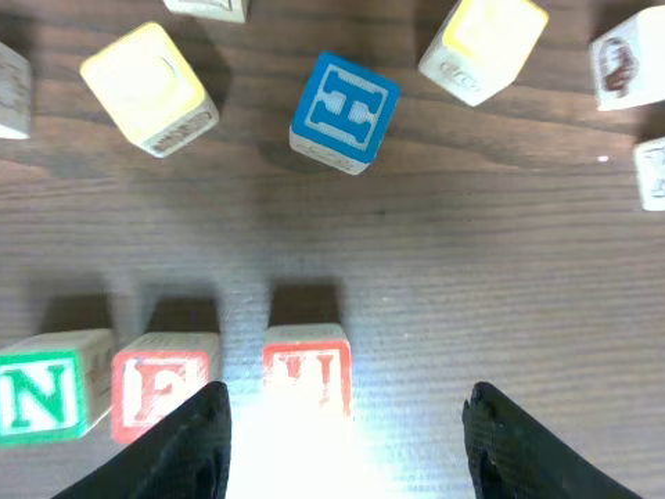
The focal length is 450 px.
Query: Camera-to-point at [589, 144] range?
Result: 193 millimeters
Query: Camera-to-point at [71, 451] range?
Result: 177 millimeters
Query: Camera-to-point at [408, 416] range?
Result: 189 millimeters
